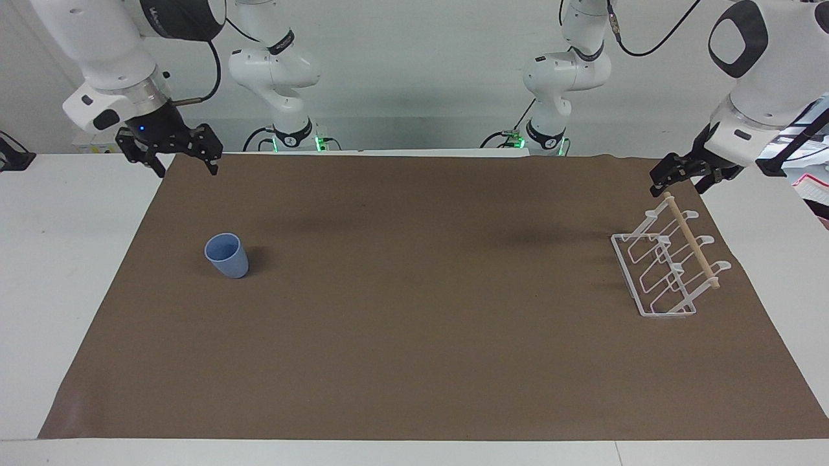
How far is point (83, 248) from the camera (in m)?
1.022
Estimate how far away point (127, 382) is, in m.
0.836
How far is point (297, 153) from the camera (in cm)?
124.8
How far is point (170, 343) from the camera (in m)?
0.885
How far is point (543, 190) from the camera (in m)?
1.164
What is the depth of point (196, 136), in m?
0.651
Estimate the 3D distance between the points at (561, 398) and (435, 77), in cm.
137.6
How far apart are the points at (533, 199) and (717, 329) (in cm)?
53.2
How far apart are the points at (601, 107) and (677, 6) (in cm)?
47.2
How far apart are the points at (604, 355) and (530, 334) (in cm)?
16.2
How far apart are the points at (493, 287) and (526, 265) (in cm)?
11.0
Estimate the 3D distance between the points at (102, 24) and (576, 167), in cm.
114.4
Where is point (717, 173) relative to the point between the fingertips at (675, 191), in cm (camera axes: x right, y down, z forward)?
2.8, -2.3, -6.8
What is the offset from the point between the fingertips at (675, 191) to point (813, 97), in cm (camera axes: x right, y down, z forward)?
1.2, -9.4, -25.0
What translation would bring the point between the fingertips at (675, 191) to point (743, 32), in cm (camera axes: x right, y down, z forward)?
-5.3, -19.2, -22.0
